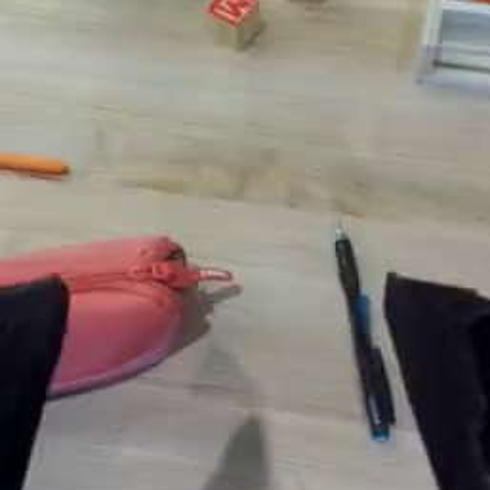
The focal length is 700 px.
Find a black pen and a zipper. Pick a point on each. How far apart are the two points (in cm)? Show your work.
Black pen: pixel (376, 386), depth ≈ 41.9 cm
Zipper: pixel (164, 277), depth ≈ 39.2 cm
Difference across the image ≈ 14.1 cm
Depth difference = 41.9 − 39.2 = 2.7 cm
Distance = √(difference across the image² + depth difference²) = √(14.1² + 2.7²) = 14.4 cm
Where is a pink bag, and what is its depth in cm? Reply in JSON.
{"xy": [126, 275], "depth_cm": 38.8}
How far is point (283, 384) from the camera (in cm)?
43.4
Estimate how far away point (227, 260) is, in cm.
47.1
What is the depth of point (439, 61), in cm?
50.6
